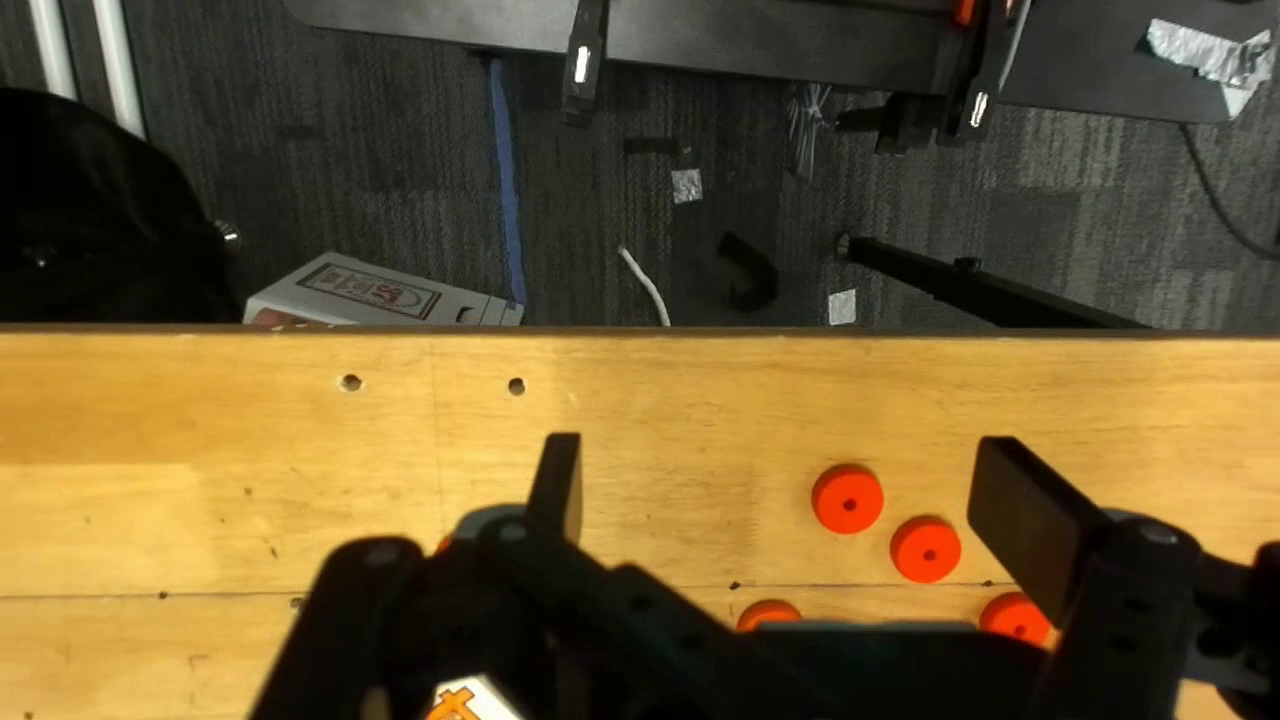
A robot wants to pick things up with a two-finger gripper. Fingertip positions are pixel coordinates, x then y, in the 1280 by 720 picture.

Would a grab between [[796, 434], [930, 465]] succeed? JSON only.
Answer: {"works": false, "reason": "misses"}

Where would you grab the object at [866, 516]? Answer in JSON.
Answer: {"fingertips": [[798, 523], [891, 465]]}

